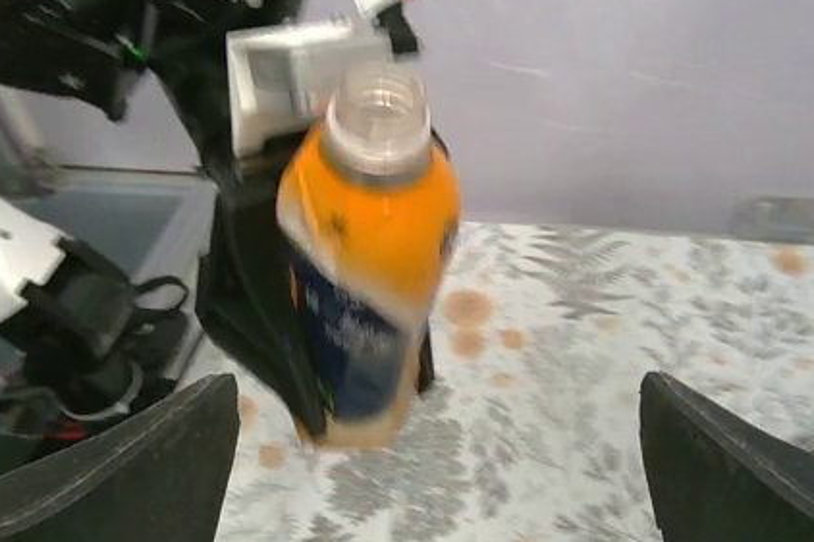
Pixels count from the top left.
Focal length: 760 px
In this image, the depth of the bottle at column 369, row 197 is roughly 22.7 centimetres.
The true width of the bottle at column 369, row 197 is 5.5 centimetres.
